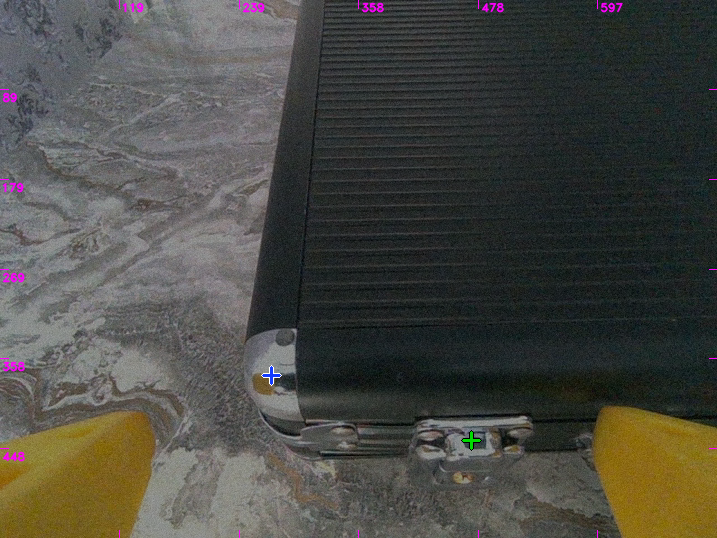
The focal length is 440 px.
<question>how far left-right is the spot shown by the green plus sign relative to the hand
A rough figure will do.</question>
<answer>right 1 in</answer>
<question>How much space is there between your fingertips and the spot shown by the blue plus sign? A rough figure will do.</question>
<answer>~1 in</answer>
